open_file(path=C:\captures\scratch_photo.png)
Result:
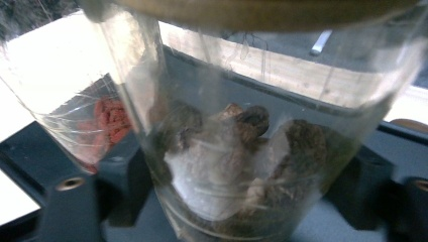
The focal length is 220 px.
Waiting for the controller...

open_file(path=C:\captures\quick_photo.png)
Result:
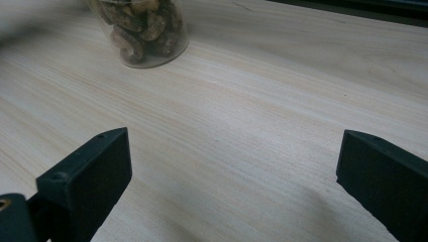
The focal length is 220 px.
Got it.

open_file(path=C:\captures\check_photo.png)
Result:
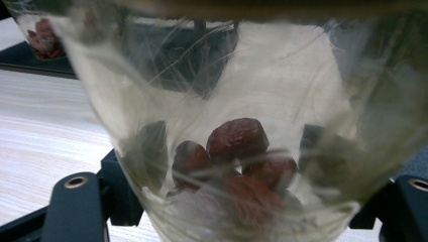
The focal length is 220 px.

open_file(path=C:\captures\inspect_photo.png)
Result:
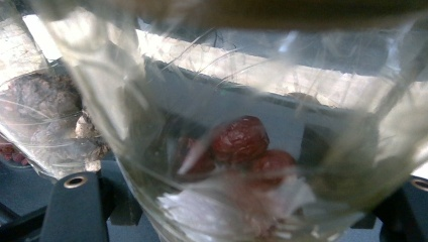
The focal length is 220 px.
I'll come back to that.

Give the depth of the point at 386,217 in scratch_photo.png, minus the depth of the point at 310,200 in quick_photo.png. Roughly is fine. -4 centimeters
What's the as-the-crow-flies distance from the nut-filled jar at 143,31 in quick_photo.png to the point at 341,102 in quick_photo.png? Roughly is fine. 14 centimeters
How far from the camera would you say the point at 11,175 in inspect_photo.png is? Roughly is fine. 17 centimeters
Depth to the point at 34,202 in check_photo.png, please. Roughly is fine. 17 centimeters
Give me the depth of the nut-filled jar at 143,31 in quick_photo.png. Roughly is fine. 16 centimeters
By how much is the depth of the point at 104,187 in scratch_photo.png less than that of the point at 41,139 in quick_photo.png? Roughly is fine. 8 centimeters
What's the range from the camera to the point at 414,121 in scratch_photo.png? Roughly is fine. 21 centimeters
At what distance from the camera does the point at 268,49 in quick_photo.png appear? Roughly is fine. 18 centimeters
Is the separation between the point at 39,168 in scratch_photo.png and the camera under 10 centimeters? no
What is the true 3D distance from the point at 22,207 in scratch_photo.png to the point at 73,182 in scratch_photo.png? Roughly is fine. 15 centimeters
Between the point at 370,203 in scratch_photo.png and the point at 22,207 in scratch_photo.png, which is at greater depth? the point at 22,207 in scratch_photo.png
